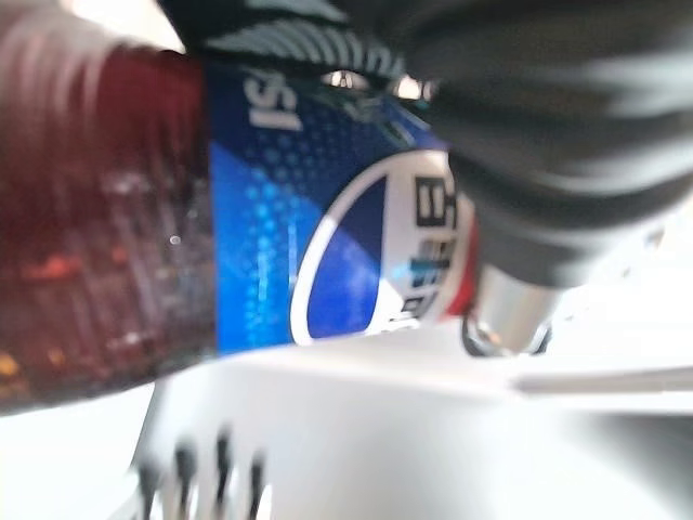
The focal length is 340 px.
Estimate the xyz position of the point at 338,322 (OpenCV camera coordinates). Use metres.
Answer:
(-0.004, 0.011, 0.085)

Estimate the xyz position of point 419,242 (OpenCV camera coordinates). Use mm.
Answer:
(17, -9, 86)

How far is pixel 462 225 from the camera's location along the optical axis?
0.083 meters

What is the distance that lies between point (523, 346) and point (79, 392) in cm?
10.4

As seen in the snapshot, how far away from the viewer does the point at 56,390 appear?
6.2cm

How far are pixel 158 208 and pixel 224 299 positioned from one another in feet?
0.069

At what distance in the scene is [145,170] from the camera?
0.061 metres

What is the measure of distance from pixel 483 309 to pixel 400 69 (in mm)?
64

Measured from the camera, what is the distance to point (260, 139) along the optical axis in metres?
0.069

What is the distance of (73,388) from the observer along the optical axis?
0.063 metres

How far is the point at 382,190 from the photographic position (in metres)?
0.080

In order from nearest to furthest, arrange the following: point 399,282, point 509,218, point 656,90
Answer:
point 656,90 → point 509,218 → point 399,282

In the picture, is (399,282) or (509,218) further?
(399,282)

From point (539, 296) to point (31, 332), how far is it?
0.319 ft

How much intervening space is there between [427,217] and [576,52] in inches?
1.69

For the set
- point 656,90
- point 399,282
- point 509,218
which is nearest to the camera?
point 656,90

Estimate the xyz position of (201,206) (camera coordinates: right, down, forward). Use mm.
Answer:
(-29, -14, 65)

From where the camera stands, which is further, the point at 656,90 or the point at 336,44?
the point at 336,44

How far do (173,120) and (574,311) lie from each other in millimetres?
96

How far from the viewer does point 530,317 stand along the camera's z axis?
85 millimetres

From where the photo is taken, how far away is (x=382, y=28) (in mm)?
57

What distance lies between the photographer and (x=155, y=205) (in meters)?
0.061

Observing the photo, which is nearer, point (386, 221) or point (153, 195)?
point (153, 195)
